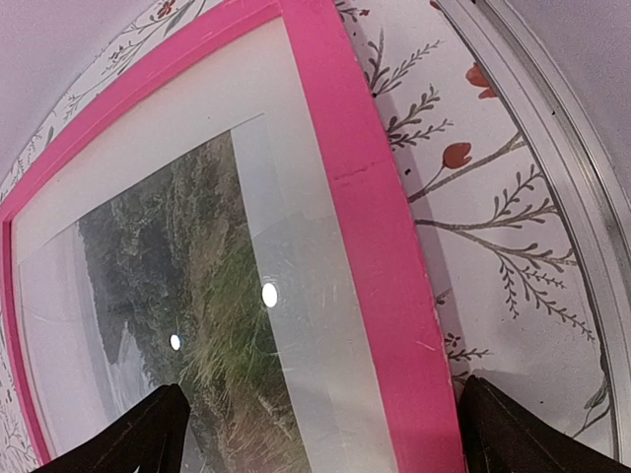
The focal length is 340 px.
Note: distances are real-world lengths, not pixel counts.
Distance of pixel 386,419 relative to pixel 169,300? 9.8 cm
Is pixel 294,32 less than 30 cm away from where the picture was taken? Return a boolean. True
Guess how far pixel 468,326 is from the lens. 9.8 cm
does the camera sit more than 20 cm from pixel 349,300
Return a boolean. False
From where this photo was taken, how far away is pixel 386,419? 8.9 cm
